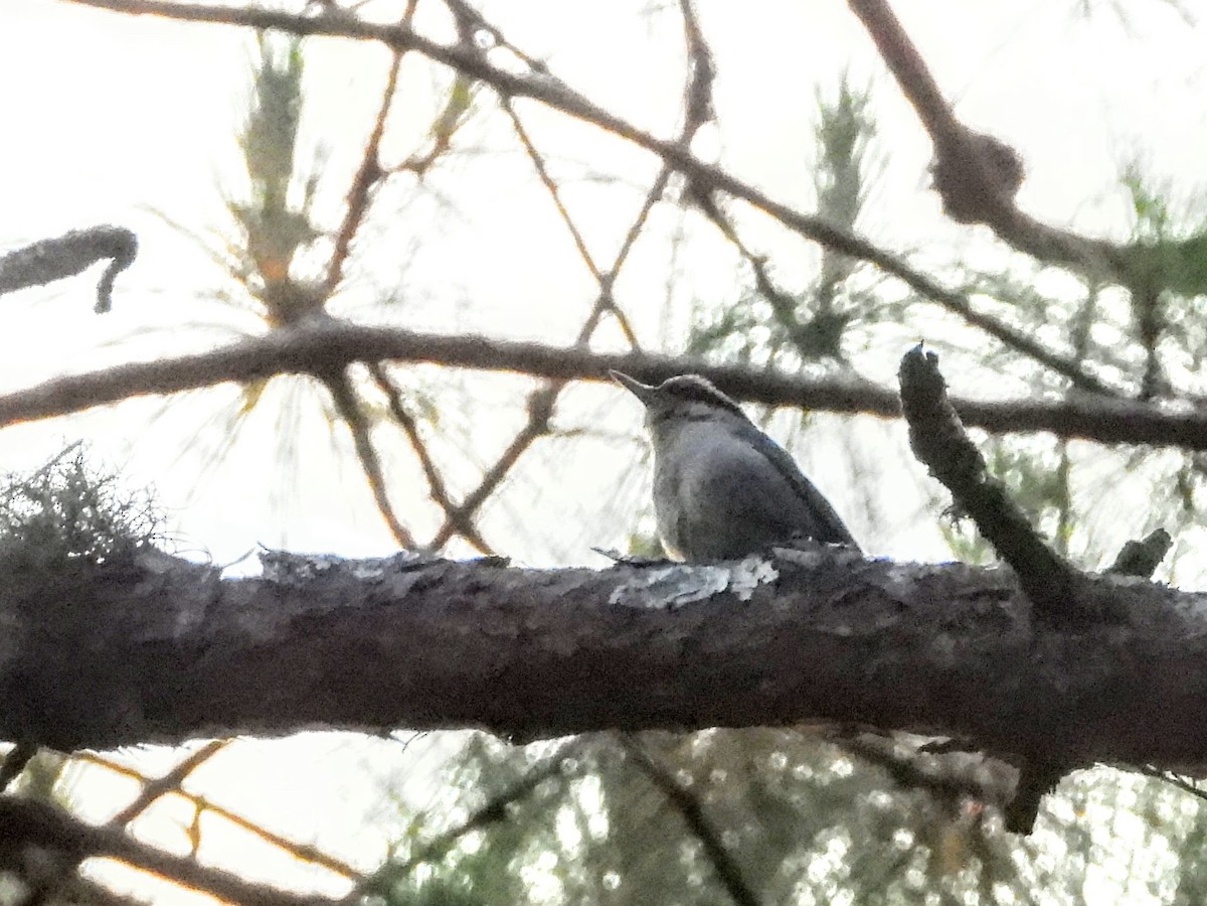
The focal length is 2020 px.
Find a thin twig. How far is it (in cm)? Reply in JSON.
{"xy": [233, 819], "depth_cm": 72.6}
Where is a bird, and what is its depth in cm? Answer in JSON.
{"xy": [724, 477], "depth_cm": 78.9}
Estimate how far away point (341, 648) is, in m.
0.623
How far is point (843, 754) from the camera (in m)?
0.750
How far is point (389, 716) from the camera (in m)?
0.623
